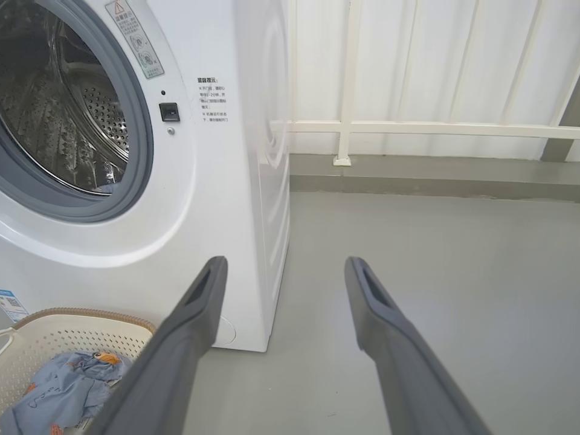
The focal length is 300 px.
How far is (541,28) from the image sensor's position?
947 mm

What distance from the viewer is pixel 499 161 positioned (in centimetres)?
126.5

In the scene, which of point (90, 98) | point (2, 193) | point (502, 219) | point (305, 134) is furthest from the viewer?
point (305, 134)

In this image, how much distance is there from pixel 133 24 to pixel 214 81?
0.10 m

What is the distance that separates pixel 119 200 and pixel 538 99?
4.592ft

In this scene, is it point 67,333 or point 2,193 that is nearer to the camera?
point 2,193

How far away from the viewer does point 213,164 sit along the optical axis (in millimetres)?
349

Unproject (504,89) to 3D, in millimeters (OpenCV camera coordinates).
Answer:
(763, -457, 1073)

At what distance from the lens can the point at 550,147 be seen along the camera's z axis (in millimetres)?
1238

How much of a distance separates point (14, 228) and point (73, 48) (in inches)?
15.18

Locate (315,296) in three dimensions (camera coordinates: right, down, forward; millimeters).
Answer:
(59, 187, 711)

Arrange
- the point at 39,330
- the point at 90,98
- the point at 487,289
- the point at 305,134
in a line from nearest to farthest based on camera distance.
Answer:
the point at 39,330, the point at 90,98, the point at 487,289, the point at 305,134

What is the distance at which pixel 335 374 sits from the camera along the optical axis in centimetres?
54.4

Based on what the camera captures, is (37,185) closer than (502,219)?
Yes

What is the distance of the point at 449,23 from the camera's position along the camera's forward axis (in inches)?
39.09

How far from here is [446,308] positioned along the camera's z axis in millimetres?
678

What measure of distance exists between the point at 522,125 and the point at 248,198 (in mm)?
1191

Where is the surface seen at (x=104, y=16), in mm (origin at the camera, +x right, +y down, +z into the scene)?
(-191, -208, 289)

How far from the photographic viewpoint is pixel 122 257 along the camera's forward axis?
46.8cm

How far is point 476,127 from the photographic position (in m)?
1.09

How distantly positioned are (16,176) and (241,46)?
0.42 meters

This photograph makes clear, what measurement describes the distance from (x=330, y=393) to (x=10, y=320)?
72.2 centimetres

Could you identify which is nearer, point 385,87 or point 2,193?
point 2,193
